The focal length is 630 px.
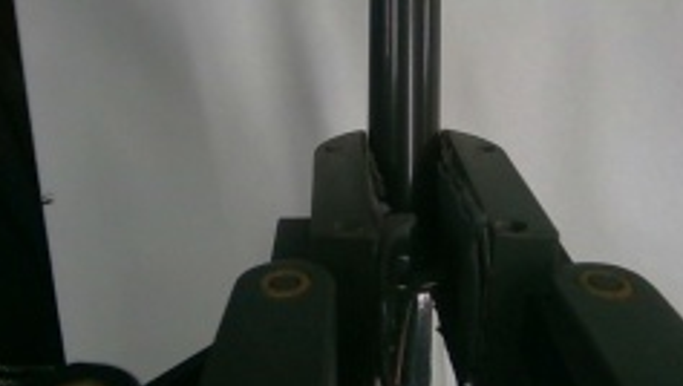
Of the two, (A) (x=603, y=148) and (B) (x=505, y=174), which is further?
(A) (x=603, y=148)

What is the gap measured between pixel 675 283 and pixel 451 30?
96 millimetres

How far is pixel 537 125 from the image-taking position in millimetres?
181

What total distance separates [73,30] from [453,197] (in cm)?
15.7

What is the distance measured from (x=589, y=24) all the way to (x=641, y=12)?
16 mm

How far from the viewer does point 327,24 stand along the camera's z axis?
188 mm

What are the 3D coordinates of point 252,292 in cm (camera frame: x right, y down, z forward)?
(-0.9, 1.1, 6.8)

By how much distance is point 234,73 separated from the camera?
189 mm

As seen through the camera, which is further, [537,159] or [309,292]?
[537,159]

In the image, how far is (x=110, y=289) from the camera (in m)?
0.184

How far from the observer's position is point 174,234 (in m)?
0.185

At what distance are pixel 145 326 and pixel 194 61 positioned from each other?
0.261 feet

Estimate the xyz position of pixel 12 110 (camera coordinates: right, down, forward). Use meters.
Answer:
(-0.130, -0.033, 0.246)

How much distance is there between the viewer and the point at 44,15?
0.194 m

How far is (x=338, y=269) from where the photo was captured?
73mm

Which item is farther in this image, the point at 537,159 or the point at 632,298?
the point at 537,159

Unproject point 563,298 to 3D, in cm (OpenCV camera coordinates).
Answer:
(2.4, 1.1, 6.7)

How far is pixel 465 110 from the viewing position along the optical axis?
0.183m

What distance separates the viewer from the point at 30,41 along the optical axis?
7.62 inches

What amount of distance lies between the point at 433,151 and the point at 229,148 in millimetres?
108
